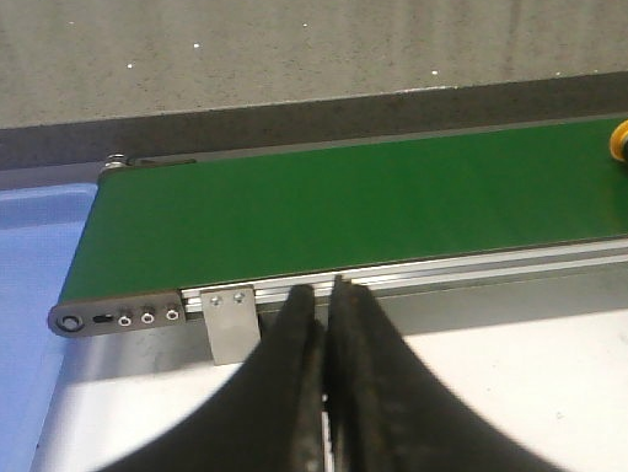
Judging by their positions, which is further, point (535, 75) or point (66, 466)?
point (535, 75)

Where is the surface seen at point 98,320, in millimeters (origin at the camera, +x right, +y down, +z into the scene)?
(-133, 52, 385)

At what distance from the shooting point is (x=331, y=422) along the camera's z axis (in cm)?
11.2

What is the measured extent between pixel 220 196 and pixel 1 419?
20.2 centimetres

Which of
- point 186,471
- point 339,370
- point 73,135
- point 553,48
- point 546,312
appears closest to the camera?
point 186,471

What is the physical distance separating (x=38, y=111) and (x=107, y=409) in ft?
0.927

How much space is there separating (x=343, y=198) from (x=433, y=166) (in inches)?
3.20

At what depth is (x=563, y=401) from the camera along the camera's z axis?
1.259ft

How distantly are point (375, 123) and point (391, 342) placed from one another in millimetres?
463

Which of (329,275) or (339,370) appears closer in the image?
(339,370)

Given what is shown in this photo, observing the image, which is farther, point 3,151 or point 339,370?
point 3,151

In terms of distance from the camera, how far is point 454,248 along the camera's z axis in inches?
15.59

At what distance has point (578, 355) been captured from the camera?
1.345 feet

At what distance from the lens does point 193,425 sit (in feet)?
0.240

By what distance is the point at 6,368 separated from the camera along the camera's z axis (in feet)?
1.417

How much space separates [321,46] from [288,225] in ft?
0.893

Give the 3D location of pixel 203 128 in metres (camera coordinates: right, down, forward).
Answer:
(-0.098, -0.095, 0.531)

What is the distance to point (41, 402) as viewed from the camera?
38.2cm

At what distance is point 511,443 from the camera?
7.0 centimetres

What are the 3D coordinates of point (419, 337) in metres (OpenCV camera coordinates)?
(0.075, 0.072, 0.432)

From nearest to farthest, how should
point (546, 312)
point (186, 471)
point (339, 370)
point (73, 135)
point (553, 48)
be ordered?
point (186, 471), point (339, 370), point (546, 312), point (73, 135), point (553, 48)

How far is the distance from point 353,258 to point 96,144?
0.895 ft

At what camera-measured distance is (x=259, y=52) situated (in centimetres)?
61.6
